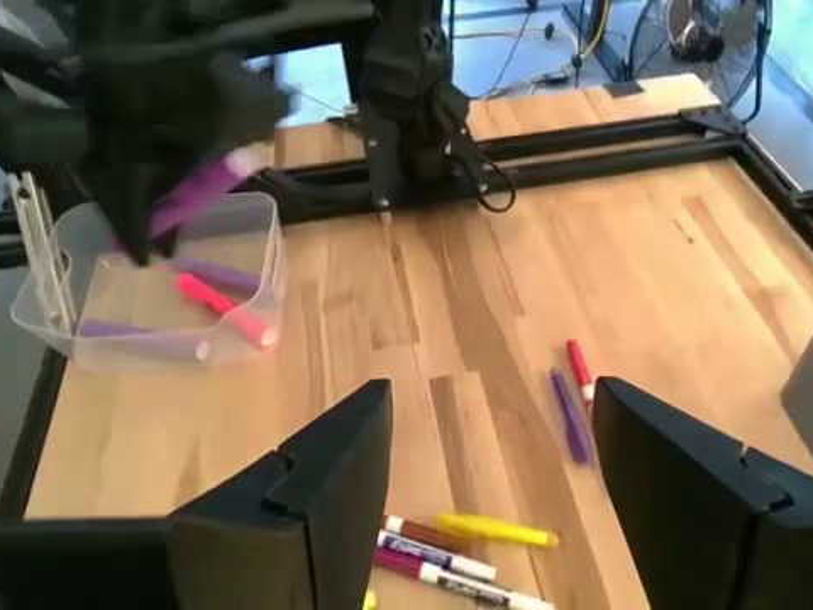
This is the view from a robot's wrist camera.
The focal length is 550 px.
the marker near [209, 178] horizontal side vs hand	left
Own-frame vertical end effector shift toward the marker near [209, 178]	up
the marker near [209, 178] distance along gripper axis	22.2 centimeters
